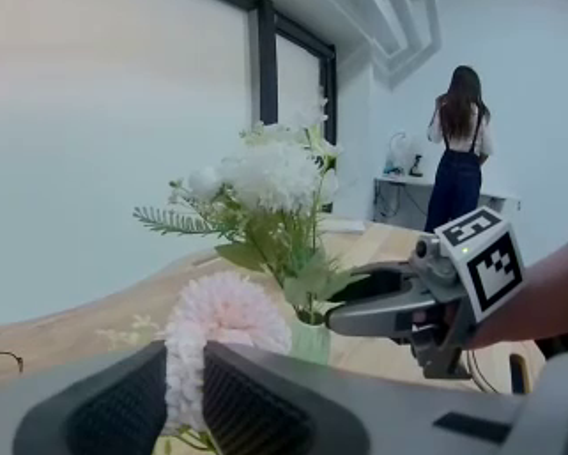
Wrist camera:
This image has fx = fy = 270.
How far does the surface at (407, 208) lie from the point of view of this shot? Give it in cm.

258.0 cm

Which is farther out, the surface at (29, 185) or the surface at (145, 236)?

the surface at (145, 236)

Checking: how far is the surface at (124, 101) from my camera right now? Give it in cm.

69.9 cm

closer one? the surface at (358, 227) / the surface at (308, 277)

the surface at (308, 277)

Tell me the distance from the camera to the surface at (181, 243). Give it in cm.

106.2 cm

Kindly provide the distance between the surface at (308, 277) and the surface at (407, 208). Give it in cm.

259.3 cm

